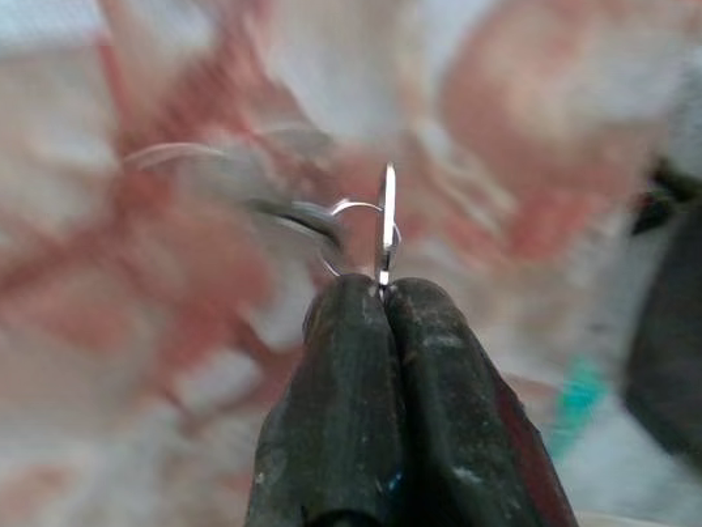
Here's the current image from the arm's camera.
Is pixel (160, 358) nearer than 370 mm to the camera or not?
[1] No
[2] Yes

2

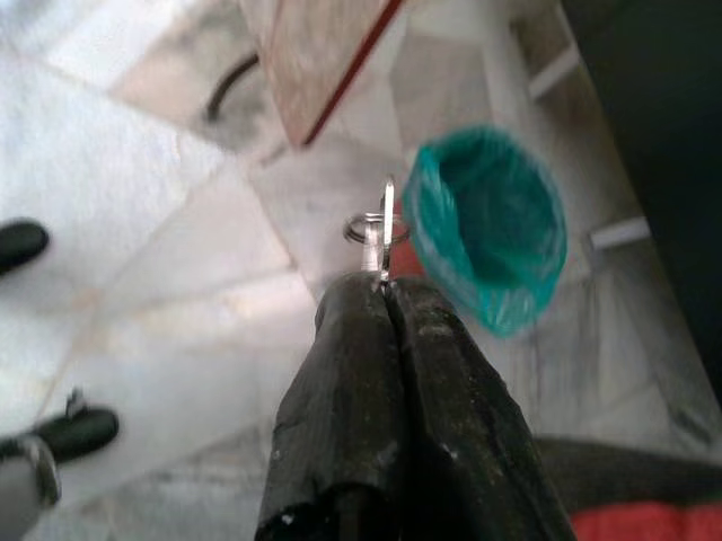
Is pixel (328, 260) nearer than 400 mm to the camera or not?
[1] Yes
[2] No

2

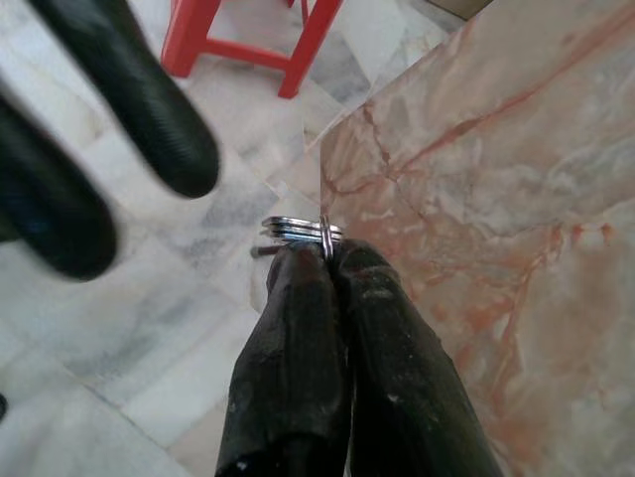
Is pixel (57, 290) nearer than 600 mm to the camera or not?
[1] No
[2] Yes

1

